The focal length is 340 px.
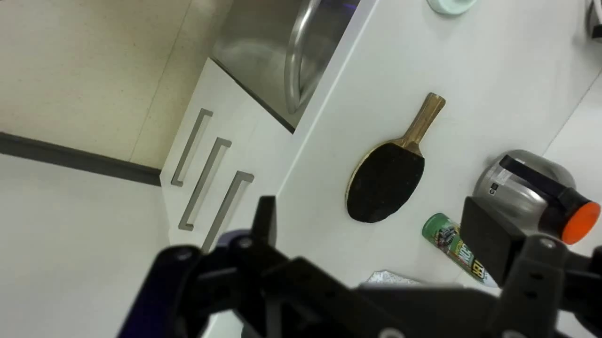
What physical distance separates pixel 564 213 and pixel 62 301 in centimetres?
96.1

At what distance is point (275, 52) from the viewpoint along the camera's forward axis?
2.117 feet

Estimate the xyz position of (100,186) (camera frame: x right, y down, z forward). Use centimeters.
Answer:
(-65.5, 5.1, 111.3)

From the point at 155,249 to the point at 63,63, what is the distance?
0.649 metres

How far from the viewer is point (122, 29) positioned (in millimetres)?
1082

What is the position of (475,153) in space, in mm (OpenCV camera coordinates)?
(353, -34, 708)

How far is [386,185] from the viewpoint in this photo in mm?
608

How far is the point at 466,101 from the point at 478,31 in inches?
4.72

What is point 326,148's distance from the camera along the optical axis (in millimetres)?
530

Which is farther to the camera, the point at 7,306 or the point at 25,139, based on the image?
the point at 25,139

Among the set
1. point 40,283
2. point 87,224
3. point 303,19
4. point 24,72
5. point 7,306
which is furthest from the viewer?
point 24,72

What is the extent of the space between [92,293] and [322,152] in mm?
582

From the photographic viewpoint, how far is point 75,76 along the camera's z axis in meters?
1.085

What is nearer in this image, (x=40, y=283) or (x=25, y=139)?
(x=40, y=283)

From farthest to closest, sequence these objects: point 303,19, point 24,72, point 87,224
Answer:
point 24,72
point 87,224
point 303,19

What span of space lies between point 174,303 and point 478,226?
0.397 feet

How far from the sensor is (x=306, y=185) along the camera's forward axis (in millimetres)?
545

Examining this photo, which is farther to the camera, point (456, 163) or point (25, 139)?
point (25, 139)

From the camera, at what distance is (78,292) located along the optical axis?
0.708 meters

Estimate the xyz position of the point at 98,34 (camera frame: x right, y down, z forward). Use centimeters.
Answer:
(-63.1, -41.8, 106.3)

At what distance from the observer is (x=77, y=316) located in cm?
65.7

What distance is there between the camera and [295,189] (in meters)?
0.540

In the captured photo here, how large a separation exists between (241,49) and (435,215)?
0.600 m
